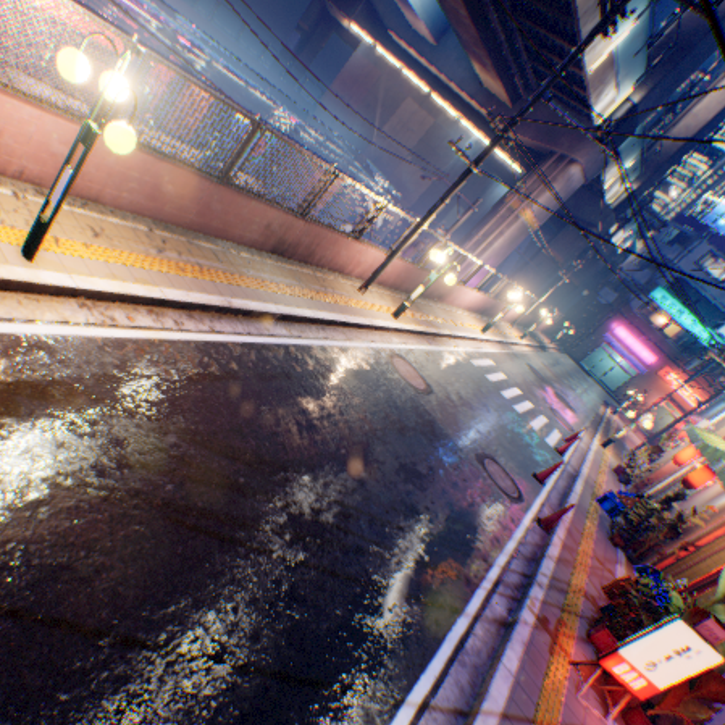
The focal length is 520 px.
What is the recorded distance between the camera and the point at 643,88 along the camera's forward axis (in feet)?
79.9

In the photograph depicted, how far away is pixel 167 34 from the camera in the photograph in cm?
1867

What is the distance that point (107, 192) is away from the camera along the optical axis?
7.38 meters

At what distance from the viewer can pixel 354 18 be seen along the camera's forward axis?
31.2m

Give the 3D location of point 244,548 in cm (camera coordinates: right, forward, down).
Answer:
(-120, 501, 187)

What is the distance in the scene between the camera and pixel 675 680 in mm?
7054

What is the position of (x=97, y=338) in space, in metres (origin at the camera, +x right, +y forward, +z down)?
(-3.07, 5.67, -0.28)

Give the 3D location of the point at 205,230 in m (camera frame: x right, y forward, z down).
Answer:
(-2.94, 9.41, -2.45)

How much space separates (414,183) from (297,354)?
107ft

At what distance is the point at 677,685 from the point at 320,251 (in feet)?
33.9

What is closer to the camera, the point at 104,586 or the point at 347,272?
the point at 104,586

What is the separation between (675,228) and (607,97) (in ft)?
117

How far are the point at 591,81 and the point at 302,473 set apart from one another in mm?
21136

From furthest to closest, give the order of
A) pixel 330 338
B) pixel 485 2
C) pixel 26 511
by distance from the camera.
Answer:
pixel 485 2 → pixel 330 338 → pixel 26 511

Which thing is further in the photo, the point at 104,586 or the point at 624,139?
the point at 624,139

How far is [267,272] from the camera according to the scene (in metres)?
10.5

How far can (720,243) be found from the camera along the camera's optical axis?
5067 centimetres

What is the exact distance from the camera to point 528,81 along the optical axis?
80.9 feet

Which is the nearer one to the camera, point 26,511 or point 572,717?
point 26,511

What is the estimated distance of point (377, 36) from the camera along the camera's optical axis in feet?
100

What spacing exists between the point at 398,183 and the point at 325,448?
116 ft

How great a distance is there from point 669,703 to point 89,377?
27.8 ft

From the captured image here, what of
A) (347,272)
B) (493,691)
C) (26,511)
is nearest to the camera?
(26,511)
